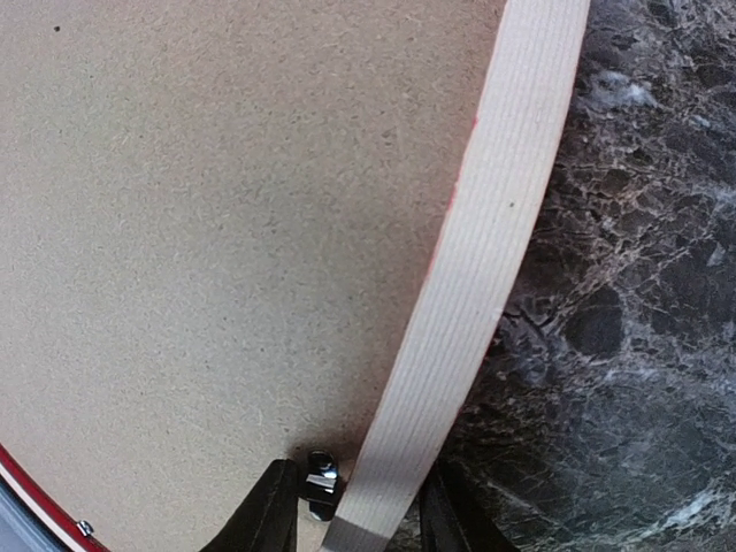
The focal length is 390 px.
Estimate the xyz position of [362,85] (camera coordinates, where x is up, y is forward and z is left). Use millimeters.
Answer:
(43, 83, -1)

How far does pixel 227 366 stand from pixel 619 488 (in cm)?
11.6

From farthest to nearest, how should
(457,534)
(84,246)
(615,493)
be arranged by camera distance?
(84,246), (615,493), (457,534)

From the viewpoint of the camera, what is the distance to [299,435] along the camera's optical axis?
100 mm

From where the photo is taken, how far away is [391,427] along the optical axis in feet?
0.27

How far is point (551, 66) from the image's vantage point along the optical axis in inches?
2.48

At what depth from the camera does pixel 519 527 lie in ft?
0.30

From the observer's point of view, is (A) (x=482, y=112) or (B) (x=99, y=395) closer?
(A) (x=482, y=112)

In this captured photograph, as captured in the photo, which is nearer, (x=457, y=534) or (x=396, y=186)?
(x=457, y=534)

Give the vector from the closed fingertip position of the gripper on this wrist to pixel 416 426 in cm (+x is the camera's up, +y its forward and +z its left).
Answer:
(2.0, -1.4, -1.2)

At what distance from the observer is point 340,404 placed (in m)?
0.10

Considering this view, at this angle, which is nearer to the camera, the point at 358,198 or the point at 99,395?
the point at 358,198

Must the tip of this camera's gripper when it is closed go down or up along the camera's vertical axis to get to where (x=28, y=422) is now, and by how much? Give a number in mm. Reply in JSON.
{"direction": "down", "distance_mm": 20}

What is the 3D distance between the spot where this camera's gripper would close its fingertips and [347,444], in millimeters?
9

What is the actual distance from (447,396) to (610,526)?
7.7 centimetres

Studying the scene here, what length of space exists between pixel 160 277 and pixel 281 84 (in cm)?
6.2

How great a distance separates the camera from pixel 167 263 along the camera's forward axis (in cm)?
10.2

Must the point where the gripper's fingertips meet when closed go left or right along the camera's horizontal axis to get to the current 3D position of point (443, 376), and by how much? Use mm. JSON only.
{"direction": "right", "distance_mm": 17}

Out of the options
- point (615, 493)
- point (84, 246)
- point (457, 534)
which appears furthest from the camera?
point (84, 246)

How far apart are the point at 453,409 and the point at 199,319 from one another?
70 millimetres

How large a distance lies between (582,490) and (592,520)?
0.55 inches

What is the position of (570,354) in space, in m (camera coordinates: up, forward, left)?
(-0.018, 0.083, -0.050)

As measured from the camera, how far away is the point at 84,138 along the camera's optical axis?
0.342ft

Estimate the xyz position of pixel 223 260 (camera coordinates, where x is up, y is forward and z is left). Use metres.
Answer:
(0.004, 0.097, 0.034)

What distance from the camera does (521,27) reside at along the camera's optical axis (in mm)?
63

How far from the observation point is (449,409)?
0.08 metres
